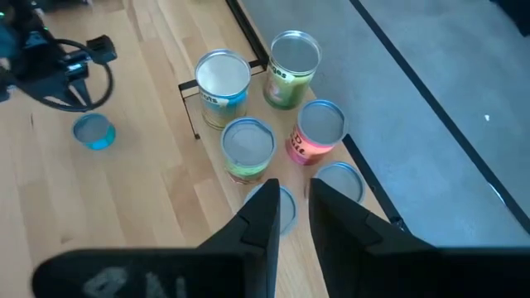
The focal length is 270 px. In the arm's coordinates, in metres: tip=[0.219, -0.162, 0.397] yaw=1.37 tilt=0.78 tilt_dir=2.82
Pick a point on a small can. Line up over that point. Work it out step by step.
Small can: pixel (247, 136)
Spot straight below the gripper: (242, 252)
Error right in the image ≈ -0.009 m
Error up in the image ≈ 0.118 m
Image right, in the arm's axes = (cos(yaw), sin(yaw)) = (cos(1.37), sin(1.37)) = (0.199, 0.980)
Image up, in the arm's axes = (-sin(yaw), cos(yaw)) = (-0.980, 0.199)
Move = error right × image right + error up × image up = -0.009 × (0.199, 0.980) + 0.118 × (-0.980, 0.199) = (-0.117, 0.015) m
New position = tip + move = (0.219, -0.162) + (-0.117, 0.015) = (0.102, -0.147) m
Distance to move = √((-0.117)² + 0.015²) = 0.118 m
Lined up before the move (within 0.02 m)? 0.118 ≥ 0.02, so no
